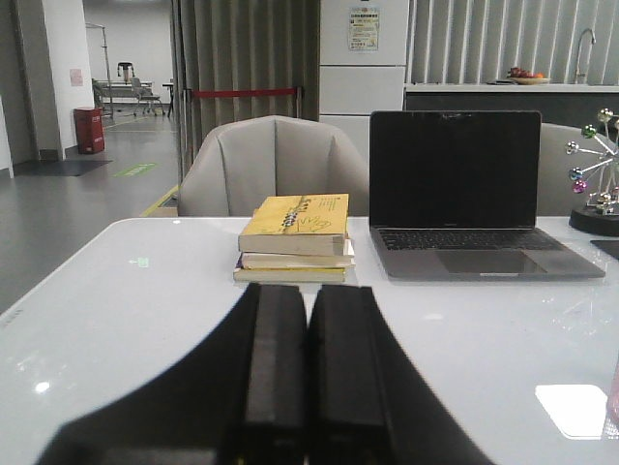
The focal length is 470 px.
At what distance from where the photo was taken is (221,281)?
65.4 centimetres

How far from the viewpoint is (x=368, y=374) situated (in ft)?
0.269

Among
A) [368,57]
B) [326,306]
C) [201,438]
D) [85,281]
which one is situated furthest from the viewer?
[368,57]

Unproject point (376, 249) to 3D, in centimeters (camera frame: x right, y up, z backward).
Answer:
(10.7, -6.2, -76.3)

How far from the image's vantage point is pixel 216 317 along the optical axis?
561 mm

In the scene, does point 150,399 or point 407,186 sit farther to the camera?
point 407,186

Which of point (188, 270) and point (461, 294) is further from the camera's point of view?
point (188, 270)

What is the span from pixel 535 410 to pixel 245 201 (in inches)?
34.76

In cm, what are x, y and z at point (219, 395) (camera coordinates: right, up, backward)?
(-1.4, -2.9, -7.4)

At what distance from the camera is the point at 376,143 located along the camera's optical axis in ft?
2.725

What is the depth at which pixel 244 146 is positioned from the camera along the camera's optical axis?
3.906ft

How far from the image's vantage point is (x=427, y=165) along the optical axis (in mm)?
838

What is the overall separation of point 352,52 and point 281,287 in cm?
328.0

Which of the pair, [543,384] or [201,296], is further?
[201,296]

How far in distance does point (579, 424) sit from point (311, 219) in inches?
16.30

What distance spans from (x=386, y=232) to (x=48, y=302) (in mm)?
518

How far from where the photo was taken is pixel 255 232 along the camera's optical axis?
0.657 meters

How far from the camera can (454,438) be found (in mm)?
69

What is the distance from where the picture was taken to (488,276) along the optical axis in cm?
66.2

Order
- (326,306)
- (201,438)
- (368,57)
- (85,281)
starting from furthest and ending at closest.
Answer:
(368,57), (85,281), (326,306), (201,438)

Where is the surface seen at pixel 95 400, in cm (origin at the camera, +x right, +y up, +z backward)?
(-18.9, -16.7, -42.1)

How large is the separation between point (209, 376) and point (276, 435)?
15 millimetres

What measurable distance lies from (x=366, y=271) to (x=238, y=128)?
2.117ft
